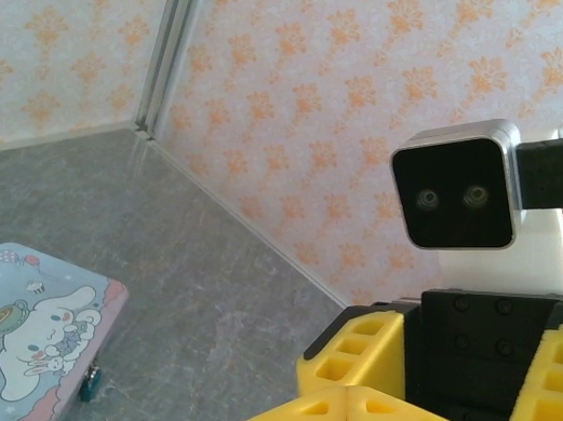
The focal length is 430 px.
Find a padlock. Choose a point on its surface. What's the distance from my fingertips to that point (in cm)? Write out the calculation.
Where the fingertips would meet: at (345, 406), depth ≈ 9.4 cm
Padlock: at (92, 380), depth ≈ 41.3 cm
Forward = object depth - fingertip depth = 41.3 - 9.4 = 31.9 cm
Right of the fingertips ≈ -24.4 cm
Down from the fingertips ≈ 9.4 cm
Total distance = √(forward² + right² + down²) = √(31.9² + (-24.4)² + 9.4²) = 41.2 cm
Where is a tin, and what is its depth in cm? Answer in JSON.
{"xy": [43, 345], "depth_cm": 37.1}
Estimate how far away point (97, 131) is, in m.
0.730
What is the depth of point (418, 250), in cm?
72.1
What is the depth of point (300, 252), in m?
0.826
